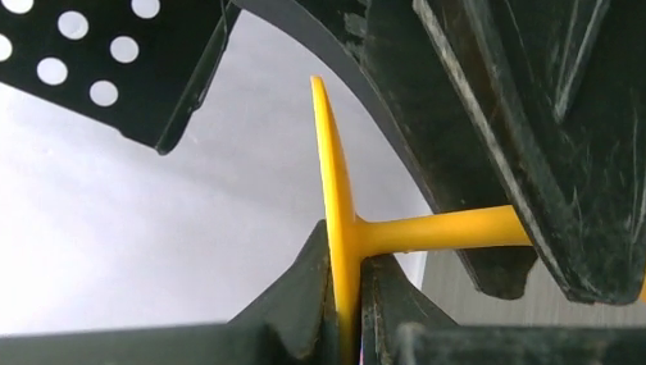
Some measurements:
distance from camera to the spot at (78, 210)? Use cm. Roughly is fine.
Around 64 cm

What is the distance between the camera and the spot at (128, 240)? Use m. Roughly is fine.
Around 0.66 m

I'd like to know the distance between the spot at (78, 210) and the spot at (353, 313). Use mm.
Around 603 mm

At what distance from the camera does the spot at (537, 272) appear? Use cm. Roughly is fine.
Around 65 cm

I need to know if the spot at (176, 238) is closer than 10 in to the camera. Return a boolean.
False

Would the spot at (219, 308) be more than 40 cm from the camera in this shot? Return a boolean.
True

